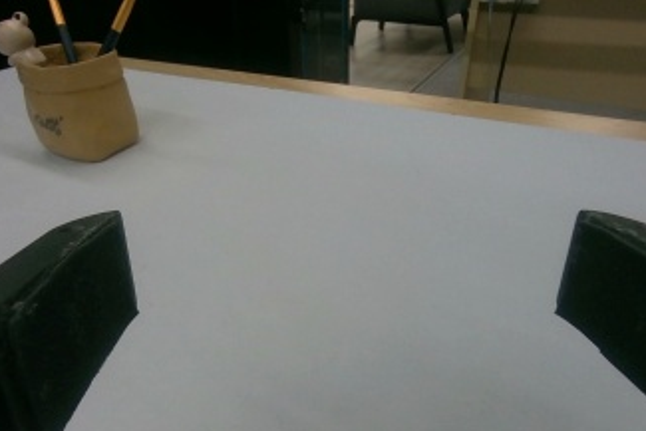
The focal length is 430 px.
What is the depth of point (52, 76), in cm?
30.8
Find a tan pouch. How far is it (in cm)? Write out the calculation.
Pixel: (80, 108)
Opposite edges: (30, 115), (126, 87)
Span in the image = sqrt((126 - 30)^2 + (115 - 87)^2) = 100 px
True span ≈ 7.6 cm
Distance from the camera = focal length * true span / span in the image = 430 * 7.6 / 100 = 32.7 cm
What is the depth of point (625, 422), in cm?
15.5
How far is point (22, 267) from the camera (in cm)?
6.6
